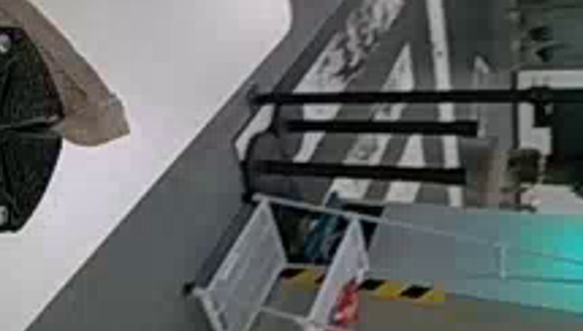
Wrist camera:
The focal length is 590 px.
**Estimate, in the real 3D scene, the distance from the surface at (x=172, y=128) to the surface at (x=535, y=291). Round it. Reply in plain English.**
7 ft or so.

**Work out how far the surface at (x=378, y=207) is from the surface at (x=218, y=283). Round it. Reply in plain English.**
That's roughly 3 ft.

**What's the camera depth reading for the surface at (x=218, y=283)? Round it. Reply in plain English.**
Roughly 7 ft from the viewpoint.

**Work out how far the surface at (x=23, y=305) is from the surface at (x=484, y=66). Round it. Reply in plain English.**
Roughly 28 ft in a straight line.

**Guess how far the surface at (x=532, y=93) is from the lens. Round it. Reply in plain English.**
I'd estimate 7 ft.

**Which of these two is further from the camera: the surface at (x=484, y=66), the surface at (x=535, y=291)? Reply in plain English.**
The surface at (x=484, y=66) is the farther one.

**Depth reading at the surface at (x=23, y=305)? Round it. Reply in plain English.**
I'd estimate 2 ft.

